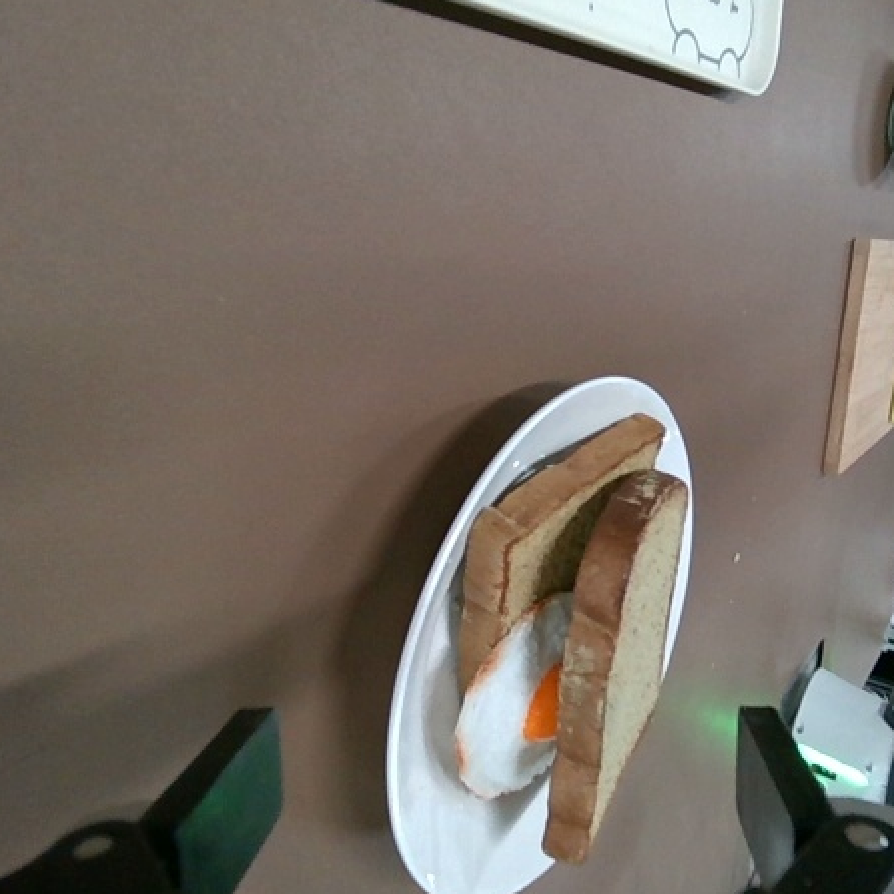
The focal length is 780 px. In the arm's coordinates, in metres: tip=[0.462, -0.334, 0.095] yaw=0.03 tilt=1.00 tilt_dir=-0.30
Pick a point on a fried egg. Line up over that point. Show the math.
Fried egg: pixel (505, 731)
Spot straight below the gripper: (230, 590)
Gap right in the image ≈ 0.080 m
Gap up in the image ≈ -0.094 m
Image right, in the arm's axes = (cos(yaw), sin(yaw)) = (cos(0.03), sin(0.03)) = (1.000, 0.030)
Image up, in the arm's axes = (-sin(yaw), cos(yaw)) = (-0.030, 1.000)
Move = gap right × image right + gap up × image up = 0.080 × (1.000, 0.030) + (-0.094) × (-0.030, 1.000) = (0.083, -0.092) m
New position = tip + move = (0.462, -0.334) + (0.083, -0.092) = (0.545, -0.426) m
Distance to move = √(0.083² + (-0.092)²) = 0.124 m
Lined up before moving (within 0.02 m)? 0.124 ≥ 0.02, so no
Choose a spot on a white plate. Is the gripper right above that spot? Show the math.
White plate: pixel (469, 851)
Spot straight below the gripper: (230, 590)
Gap right in the image ≈ 0.064 m
Gap up in the image ≈ -0.147 m
Image right, in the arm's axes = (cos(yaw), sin(yaw)) = (cos(0.03), sin(0.03)) = (1.000, 0.030)
Image up, in the arm's axes = (-sin(yaw), cos(yaw)) = (-0.030, 1.000)
Move = gap right × image right + gap up × image up = 0.064 × (1.000, 0.030) + (-0.147) × (-0.030, 1.000) = (0.068, -0.145) m
New position = tip + move = (0.462, -0.334) + (0.068, -0.145) = (0.530, -0.479) m
Distance to move = √(0.068² + (-0.145)²) = 0.160 m
Lined up (within 0.02 m)? 0.160 ≥ 0.02, so no
